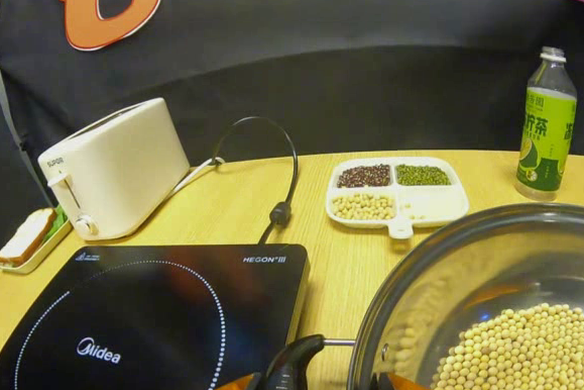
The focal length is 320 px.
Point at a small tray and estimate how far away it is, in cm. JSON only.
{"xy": [434, 205], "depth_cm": 30.5}
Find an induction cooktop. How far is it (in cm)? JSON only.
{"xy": [155, 321], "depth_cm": 18.2}
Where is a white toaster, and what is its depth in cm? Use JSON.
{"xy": [115, 167], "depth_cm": 31.9}
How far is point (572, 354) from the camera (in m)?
0.149
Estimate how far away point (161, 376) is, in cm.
14.7
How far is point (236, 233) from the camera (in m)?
0.335
